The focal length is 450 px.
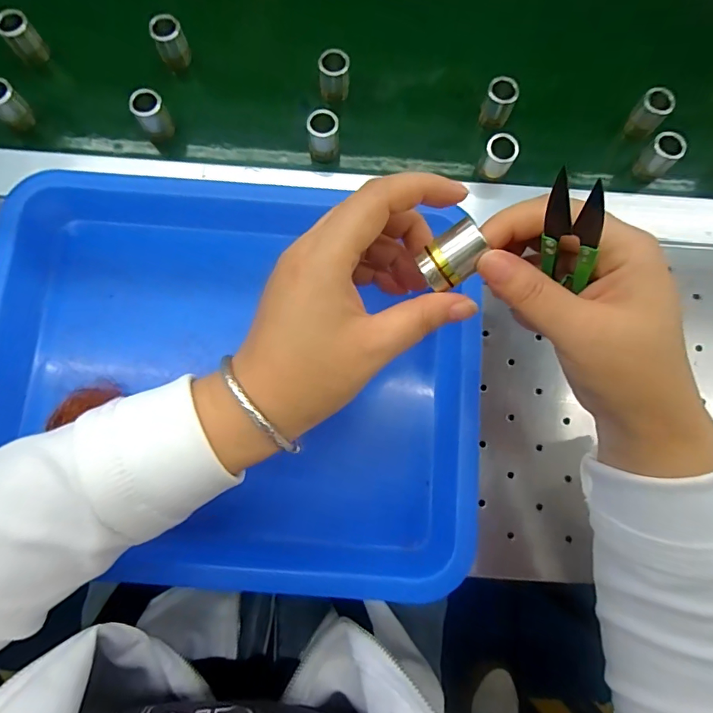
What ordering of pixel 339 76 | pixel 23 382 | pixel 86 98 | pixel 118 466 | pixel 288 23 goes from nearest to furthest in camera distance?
pixel 118 466, pixel 23 382, pixel 339 76, pixel 86 98, pixel 288 23

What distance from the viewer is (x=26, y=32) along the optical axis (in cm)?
35.0

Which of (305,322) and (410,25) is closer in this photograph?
(305,322)

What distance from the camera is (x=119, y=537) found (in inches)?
7.83

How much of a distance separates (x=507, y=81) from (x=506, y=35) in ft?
0.60

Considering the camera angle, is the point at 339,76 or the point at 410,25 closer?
the point at 339,76

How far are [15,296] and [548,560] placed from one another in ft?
1.39

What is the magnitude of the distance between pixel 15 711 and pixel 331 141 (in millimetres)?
365

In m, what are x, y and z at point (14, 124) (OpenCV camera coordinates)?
(-0.262, -0.178, 0.347)

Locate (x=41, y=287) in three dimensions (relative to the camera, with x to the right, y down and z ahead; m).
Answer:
(-0.221, -0.048, 0.317)

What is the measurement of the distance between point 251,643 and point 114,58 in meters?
0.52

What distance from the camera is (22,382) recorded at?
1.012ft

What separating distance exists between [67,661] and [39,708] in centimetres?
2.1

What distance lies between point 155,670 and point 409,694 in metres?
0.14

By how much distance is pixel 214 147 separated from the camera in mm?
354

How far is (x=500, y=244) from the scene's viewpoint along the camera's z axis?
19.4 centimetres

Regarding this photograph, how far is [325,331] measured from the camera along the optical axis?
18.5 centimetres

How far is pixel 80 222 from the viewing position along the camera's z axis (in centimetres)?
32.8

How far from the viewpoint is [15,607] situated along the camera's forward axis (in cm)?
19.2

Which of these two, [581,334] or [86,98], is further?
[86,98]

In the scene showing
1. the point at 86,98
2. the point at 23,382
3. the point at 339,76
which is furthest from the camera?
the point at 86,98

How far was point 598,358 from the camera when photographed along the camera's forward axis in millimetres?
187

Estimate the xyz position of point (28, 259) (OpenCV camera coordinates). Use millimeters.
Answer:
(-223, -66, 308)
